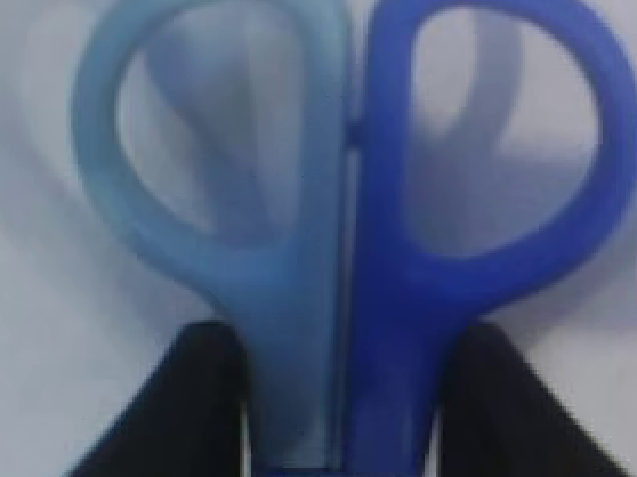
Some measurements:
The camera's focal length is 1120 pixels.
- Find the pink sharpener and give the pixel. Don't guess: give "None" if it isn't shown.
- None
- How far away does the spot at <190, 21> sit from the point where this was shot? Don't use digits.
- One hundred sixteen millimetres.
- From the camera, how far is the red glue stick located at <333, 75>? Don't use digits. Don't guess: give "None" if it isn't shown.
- None
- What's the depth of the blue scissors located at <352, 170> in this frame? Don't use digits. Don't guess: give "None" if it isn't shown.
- One hundred sixteen millimetres.
